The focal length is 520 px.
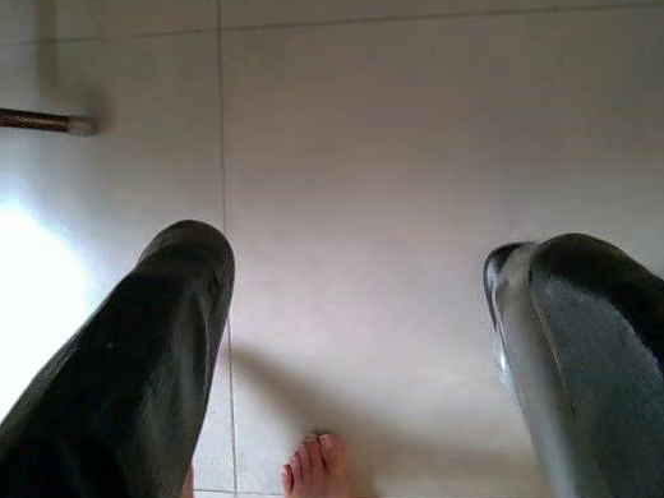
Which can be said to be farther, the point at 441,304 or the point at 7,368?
the point at 7,368

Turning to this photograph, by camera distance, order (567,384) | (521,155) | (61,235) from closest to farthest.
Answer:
(567,384)
(521,155)
(61,235)

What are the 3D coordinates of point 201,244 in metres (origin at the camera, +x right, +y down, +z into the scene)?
(-0.023, -0.001, 0.092)

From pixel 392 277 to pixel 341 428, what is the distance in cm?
20.8

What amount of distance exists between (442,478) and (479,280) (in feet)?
0.843

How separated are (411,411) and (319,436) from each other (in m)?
0.123

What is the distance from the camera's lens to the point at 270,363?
67.5cm

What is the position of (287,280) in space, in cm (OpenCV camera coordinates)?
(-5.4, 3.8, 65.2)

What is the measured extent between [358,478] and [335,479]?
0.040 meters

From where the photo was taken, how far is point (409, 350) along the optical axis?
639 mm

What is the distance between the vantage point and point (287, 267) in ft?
2.130

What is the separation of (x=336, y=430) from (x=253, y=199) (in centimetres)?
31.3

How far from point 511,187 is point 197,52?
1.349 ft

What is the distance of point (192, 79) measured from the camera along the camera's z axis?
639 mm

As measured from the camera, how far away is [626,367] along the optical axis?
0.069 meters

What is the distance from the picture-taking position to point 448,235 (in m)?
0.608

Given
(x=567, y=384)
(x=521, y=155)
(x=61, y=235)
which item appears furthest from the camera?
(x=61, y=235)

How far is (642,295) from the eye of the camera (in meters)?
0.071

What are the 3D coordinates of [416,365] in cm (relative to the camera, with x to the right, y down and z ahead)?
(10.4, 14.3, 64.0)

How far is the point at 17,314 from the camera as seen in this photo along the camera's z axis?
726 mm

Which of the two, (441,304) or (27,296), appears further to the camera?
(27,296)

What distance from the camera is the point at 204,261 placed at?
0.087 metres

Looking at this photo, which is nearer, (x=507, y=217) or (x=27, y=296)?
(x=507, y=217)
